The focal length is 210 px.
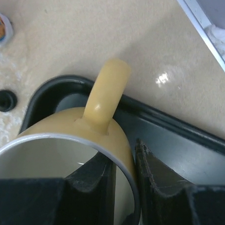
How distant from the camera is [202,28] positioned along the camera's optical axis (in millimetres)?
182

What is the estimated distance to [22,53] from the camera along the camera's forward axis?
0.201m

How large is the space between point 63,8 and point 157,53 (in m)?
0.091

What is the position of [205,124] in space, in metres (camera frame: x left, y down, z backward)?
(-0.087, 0.011, -0.192)

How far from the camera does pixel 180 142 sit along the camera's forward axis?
196 mm

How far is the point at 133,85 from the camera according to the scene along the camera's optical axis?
0.194 metres

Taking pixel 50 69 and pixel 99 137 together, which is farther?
pixel 50 69

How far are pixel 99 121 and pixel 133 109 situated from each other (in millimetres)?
83

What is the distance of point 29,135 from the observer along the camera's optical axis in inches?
3.89

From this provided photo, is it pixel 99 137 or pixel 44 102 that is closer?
pixel 99 137

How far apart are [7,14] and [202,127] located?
203 mm

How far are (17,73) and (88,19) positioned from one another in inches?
3.23

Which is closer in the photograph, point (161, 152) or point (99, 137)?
point (99, 137)

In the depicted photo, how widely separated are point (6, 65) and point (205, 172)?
0.213 meters

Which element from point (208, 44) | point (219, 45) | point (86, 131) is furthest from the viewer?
point (219, 45)

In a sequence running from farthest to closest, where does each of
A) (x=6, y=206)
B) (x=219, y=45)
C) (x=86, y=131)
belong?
(x=219, y=45) → (x=86, y=131) → (x=6, y=206)

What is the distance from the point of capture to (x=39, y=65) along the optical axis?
201 millimetres

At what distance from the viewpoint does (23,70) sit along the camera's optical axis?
0.666 feet

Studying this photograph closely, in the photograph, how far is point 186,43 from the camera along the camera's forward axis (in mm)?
184

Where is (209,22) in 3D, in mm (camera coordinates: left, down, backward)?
(-93, -86, -199)

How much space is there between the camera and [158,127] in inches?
7.71

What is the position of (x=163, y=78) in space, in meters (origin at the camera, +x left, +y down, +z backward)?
(-0.046, -0.030, -0.190)

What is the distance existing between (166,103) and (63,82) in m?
0.092
